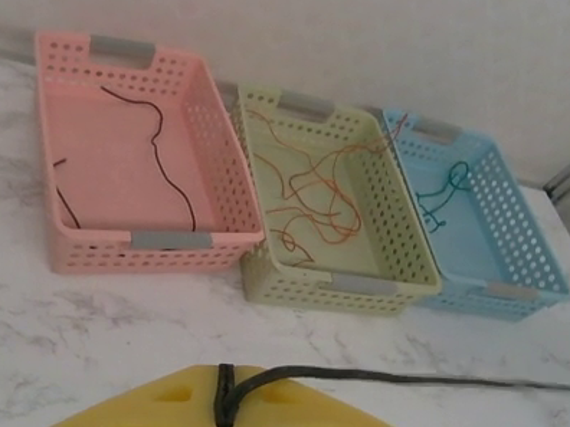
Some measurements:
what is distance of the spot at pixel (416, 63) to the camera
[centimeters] Its depth is about 83.0 cm.
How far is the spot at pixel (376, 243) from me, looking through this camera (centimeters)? Estimated at 74.3 cm.
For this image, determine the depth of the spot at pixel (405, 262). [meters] 0.689 m, roughly.
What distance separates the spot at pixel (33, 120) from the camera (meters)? That's 0.633 m.
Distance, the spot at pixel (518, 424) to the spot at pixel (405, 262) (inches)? I get 8.9 in.
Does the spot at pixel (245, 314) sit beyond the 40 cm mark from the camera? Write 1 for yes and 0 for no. 1
